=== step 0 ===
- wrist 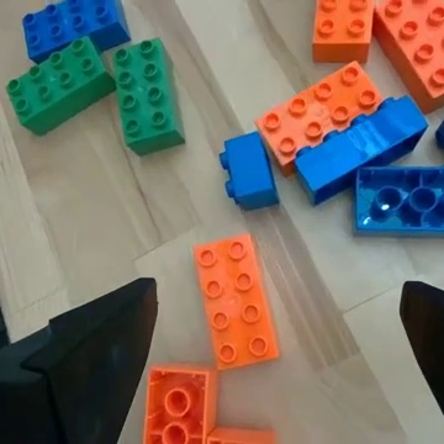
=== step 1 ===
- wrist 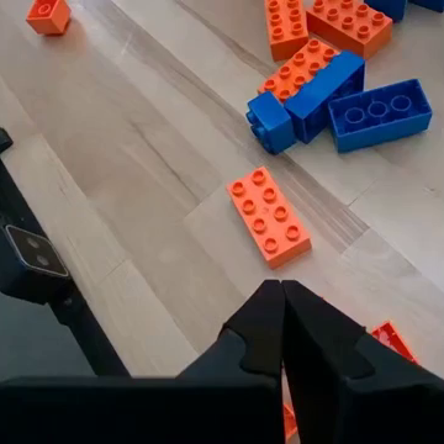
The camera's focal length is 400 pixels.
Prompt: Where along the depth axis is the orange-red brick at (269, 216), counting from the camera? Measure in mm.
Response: 265 mm.

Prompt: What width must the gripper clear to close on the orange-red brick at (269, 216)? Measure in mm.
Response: 31 mm.

